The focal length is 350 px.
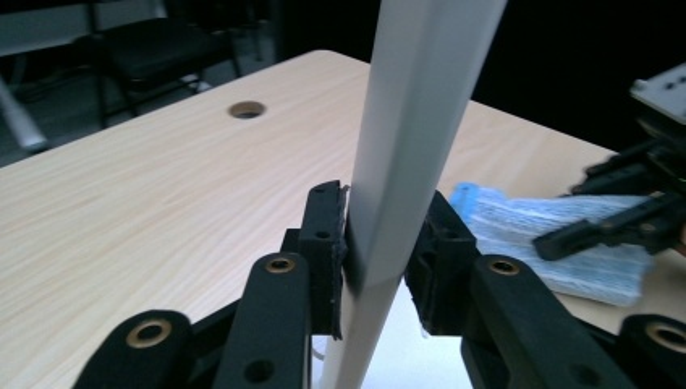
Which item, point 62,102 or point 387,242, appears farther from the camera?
point 62,102

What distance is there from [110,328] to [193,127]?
264 mm

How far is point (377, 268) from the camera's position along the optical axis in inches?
3.17

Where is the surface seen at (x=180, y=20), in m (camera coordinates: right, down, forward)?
(-0.619, -0.665, 1.330)

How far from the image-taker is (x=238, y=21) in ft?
7.465

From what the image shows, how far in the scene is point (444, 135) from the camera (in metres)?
0.060

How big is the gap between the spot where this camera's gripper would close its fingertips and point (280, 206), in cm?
23.4

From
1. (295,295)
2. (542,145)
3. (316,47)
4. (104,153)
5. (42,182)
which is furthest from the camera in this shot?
(316,47)

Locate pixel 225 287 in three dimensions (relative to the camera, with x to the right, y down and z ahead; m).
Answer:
(-0.090, 0.071, 0.269)

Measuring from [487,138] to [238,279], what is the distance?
34.4cm

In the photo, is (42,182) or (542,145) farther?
(542,145)

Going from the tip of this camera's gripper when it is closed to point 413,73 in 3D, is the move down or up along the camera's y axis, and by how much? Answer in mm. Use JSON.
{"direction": "up", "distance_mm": 26}

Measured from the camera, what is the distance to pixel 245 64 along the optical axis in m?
2.000

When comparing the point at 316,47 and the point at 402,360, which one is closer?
the point at 402,360

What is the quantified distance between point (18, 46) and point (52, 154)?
5.304ft

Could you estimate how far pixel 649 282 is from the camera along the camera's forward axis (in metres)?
0.292

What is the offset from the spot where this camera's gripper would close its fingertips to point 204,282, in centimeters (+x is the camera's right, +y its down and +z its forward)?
(-11.7, 6.1, 15.8)

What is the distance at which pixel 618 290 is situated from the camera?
0.841ft

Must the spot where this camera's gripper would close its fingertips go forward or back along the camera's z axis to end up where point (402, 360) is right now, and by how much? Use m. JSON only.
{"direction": "forward", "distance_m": 0.110}

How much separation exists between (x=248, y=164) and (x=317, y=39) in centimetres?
125.8

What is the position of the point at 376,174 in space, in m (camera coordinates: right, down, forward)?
(0.007, -0.004, 0.071)

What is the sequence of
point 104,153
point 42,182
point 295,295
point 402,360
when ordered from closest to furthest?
point 295,295 < point 402,360 < point 42,182 < point 104,153

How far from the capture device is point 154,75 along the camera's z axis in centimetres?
103.8

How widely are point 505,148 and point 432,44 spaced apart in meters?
0.423

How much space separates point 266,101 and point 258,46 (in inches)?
72.99

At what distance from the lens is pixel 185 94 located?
169.4 cm

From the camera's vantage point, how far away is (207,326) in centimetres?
6.4
